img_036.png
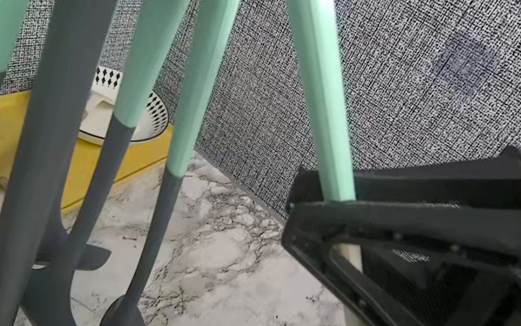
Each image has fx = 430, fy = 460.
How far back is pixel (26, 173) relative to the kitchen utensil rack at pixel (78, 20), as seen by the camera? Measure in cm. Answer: Around 3 centimetres deeper.
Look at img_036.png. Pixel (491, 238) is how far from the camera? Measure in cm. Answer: Looks like 11 centimetres.
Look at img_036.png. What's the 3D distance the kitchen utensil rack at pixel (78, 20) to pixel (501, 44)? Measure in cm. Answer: Around 57 centimetres, point to point.
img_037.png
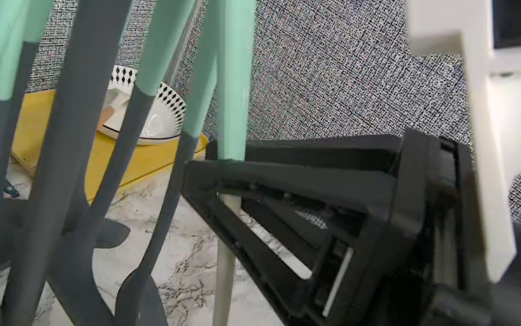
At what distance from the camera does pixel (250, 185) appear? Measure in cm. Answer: Roughly 15 centimetres.
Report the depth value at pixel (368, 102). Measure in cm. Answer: About 67 centimetres from the camera.
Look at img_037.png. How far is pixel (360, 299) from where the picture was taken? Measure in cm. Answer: It's about 13 centimetres away.
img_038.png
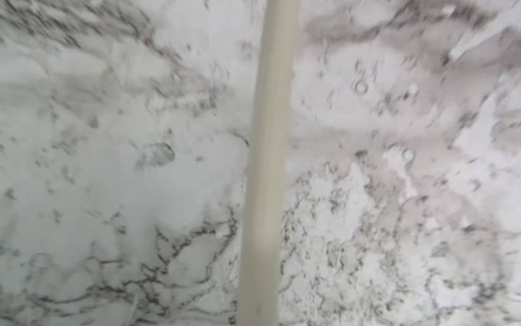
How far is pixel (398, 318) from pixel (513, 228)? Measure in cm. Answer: About 5 centimetres.
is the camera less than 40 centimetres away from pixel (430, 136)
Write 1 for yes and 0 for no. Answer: 1
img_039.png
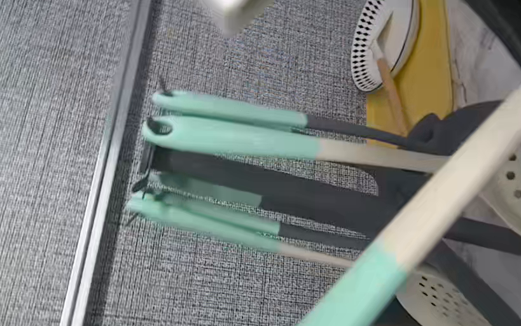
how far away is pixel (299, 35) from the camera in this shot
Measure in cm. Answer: I'd say 82 centimetres.
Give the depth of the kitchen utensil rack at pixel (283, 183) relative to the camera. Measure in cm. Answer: Somewhere near 31 centimetres.
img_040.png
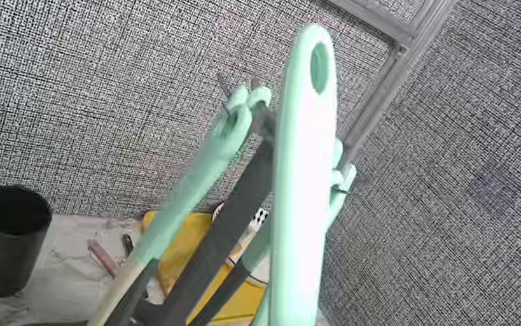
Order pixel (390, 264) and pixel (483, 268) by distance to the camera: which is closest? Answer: Pixel (483, 268) is closest.
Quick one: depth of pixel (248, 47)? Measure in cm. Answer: Around 67 centimetres.
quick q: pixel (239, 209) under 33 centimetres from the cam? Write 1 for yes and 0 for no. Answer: 1
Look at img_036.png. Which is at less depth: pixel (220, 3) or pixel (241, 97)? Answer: Pixel (220, 3) is closer to the camera.
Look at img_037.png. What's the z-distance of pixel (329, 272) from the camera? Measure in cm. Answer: That's 14 centimetres.
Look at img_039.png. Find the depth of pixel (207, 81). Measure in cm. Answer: 74 centimetres.
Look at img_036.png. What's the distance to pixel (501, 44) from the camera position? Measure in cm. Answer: That's 56 centimetres.
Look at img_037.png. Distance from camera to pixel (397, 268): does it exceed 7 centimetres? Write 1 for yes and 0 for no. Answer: 1
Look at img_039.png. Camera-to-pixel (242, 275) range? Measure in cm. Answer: Maybe 70 centimetres.
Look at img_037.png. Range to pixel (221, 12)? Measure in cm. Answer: It's 15 centimetres away.
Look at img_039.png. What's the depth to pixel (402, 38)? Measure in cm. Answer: 69 centimetres or so.
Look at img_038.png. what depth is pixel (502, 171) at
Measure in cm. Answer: Depth: 16 centimetres.
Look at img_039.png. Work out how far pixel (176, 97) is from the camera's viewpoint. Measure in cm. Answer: Looks like 27 centimetres.
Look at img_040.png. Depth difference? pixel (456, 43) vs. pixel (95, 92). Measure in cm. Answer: Something like 13 centimetres.
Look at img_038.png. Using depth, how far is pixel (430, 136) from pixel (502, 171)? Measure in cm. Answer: It's about 3 centimetres.
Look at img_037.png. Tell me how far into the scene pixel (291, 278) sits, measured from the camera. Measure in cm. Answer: Approximately 15 centimetres.
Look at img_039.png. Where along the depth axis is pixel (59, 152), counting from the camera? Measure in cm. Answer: 64 centimetres.
